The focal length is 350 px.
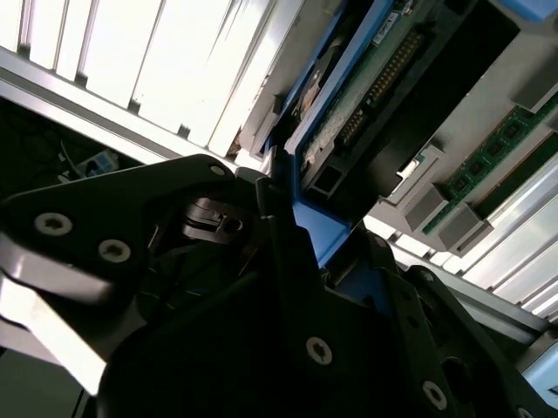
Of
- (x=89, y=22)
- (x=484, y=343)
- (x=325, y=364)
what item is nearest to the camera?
(x=325, y=364)

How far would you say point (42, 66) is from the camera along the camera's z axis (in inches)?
9.58

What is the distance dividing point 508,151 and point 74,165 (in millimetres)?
1298

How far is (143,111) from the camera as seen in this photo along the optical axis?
0.841 ft

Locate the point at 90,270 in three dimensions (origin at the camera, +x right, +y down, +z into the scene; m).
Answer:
(-0.034, 0.012, 0.063)

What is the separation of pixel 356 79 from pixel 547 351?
1.207 ft

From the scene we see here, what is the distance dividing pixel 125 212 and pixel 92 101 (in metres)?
0.218

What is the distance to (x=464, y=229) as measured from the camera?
0.268 meters

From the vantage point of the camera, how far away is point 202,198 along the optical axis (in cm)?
10.4

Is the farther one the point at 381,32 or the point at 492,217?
the point at 492,217

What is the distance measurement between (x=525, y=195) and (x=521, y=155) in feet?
0.149

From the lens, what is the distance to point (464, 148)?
253 millimetres

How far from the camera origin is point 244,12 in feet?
0.722

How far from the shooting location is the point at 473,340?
9.9 centimetres

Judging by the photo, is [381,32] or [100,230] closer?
[100,230]

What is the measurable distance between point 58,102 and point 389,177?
0.255 meters

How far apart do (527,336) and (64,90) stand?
1.610 feet

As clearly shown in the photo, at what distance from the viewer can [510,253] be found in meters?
0.309

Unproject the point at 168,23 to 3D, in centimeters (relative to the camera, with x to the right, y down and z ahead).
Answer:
(-7.2, -12.1, 22.5)

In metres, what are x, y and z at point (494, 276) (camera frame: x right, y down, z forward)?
(0.206, 0.066, 0.324)

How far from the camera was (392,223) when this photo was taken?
28.9 cm

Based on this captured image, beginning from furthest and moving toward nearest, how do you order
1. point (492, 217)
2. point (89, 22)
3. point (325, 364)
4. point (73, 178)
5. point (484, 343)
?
point (73, 178)
point (492, 217)
point (89, 22)
point (484, 343)
point (325, 364)

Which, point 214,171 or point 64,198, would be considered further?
point 214,171
